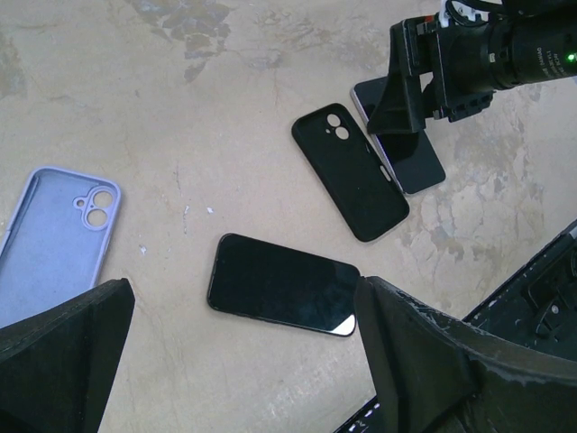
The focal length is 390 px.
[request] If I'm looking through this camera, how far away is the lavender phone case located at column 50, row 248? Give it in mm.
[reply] 301 millimetres
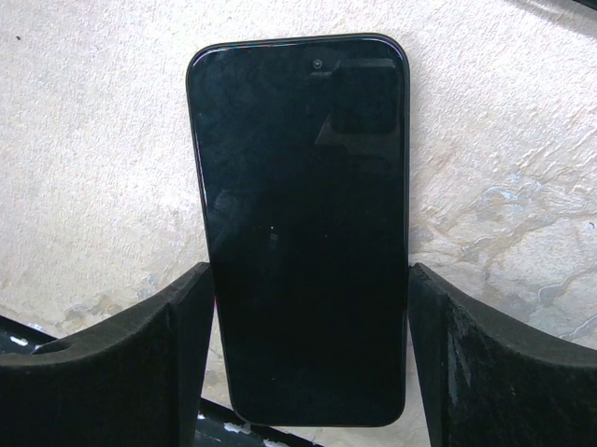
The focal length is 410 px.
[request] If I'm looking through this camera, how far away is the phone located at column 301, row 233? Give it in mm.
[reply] 141 millimetres
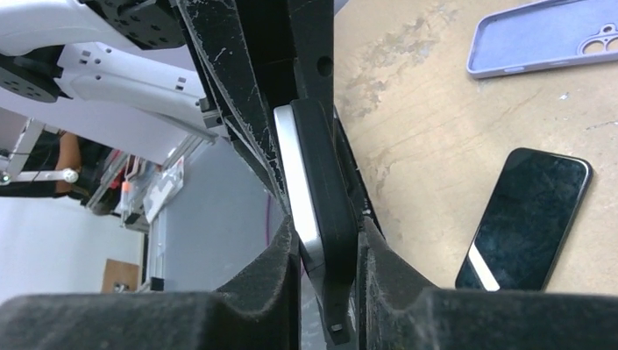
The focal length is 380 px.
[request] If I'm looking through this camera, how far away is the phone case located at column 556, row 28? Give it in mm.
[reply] 351 millimetres
